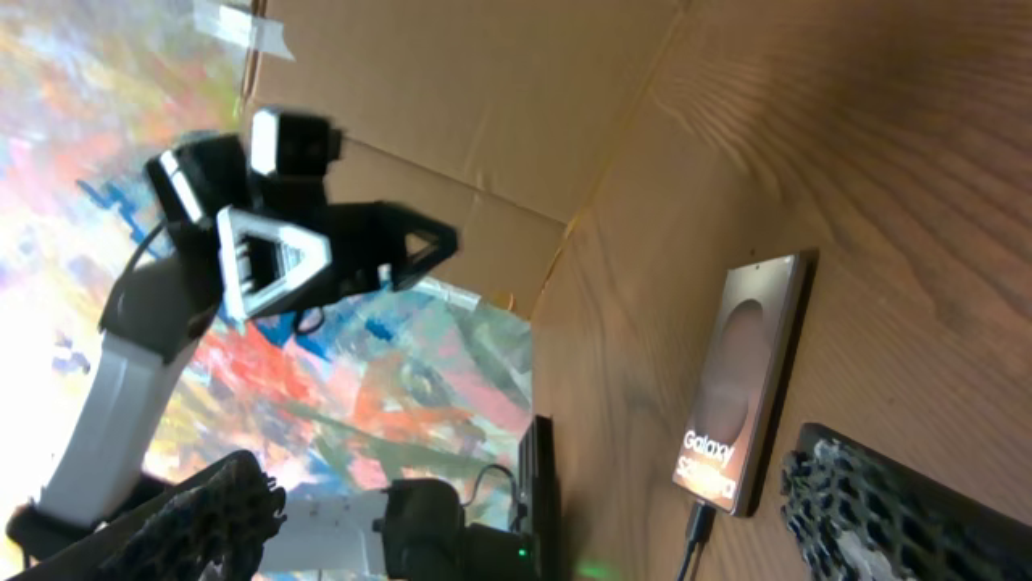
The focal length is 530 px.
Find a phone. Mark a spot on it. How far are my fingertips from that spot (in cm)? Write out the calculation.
Where the fingertips would meet: pixel (509, 480), depth ~ 9.5 cm
Phone: pixel (739, 386), depth ~ 32.8 cm
Forward = object depth - fingertip depth = 32.8 - 9.5 = 23.3 cm
Right of the fingertips ~ 14.4 cm
Down from the fingertips ~ 2.7 cm
Straight-line distance = sqrt(forward**2 + right**2 + down**2) = sqrt(23.3**2 + 14.4**2 + 2.7**2) = 27.5 cm
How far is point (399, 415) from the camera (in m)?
1.190
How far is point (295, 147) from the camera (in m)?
0.329
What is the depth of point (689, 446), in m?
0.360
